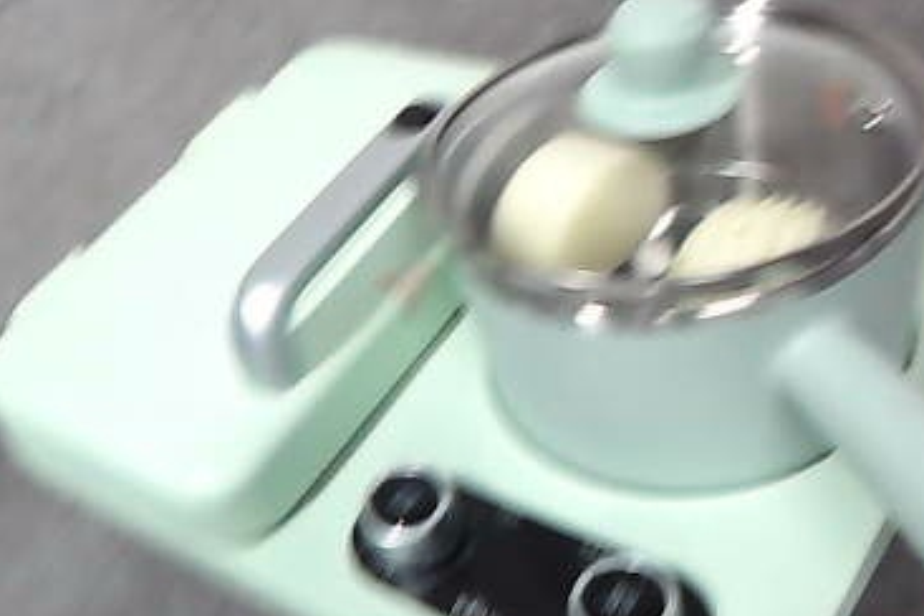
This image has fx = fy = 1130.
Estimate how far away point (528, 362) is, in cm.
37.1
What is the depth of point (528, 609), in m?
0.370
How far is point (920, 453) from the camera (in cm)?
29.5
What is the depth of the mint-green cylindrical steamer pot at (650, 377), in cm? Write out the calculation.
Real size ≈ 13.8 cm
Edge pixels: (491, 376), (920, 260)
Apparent size = sqrt((920 - 491)^2 + (376 - 260)^2) = 444 px
Depth = focal length * real size / apparent size = 1130 * 13.8 / 444 = 35.1 cm
